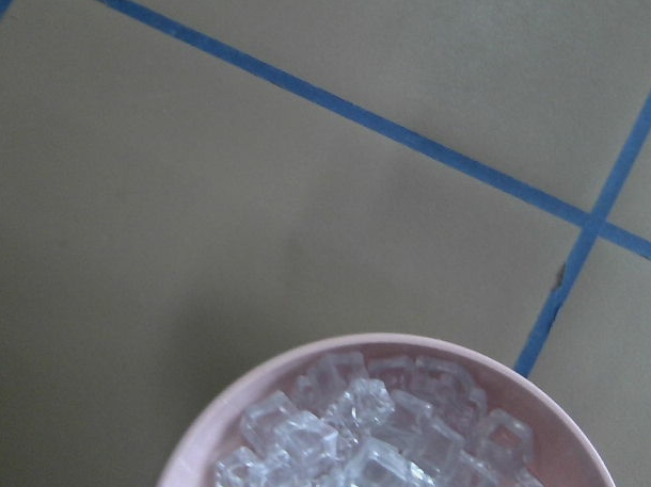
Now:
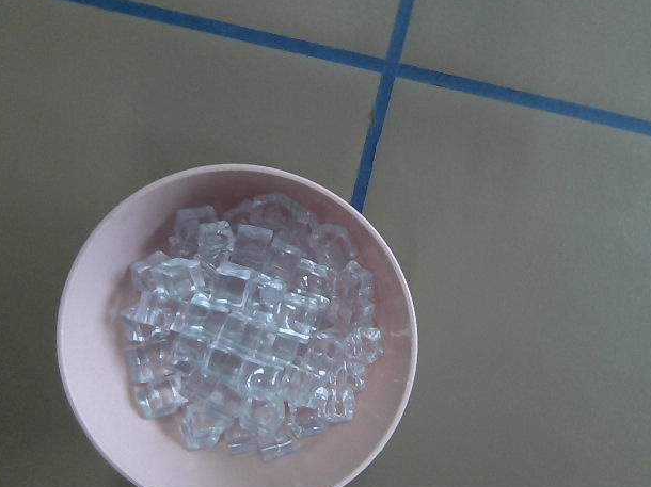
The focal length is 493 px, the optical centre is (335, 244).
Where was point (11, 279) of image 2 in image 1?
[82, 366]
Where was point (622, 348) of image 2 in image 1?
out of view
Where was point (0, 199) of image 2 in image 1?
[97, 269]
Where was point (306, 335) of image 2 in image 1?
out of view
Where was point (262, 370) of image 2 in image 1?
out of view
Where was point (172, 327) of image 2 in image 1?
out of view
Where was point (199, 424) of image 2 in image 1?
out of view
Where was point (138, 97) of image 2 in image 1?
[289, 190]
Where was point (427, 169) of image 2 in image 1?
[614, 355]
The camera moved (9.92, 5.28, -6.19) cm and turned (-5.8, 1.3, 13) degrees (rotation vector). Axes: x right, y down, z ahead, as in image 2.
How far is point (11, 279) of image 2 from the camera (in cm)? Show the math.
Same point in image 1: (82, 366)
Lens distortion: small
Without the rotation = (82, 366) rotated by (5.8, -1.3, -13) degrees = (102, 369)
Parallax in x = 102 - 11 = 91 px
Pixels from centre = 102 - 335 = -233 px
Depth = (focal length × move right - pixels from centre × move ahead) / parallax = (493 × 9.92 - (-233) × (-6.19)) / 91 = (4890.56 - 1442.27) / 91 = 3448.29 / 91 = 37.9 cm
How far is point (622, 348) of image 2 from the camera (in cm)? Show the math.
Same point in image 1: out of view, so can't triangulate
Depth ≈ 36.9 cm
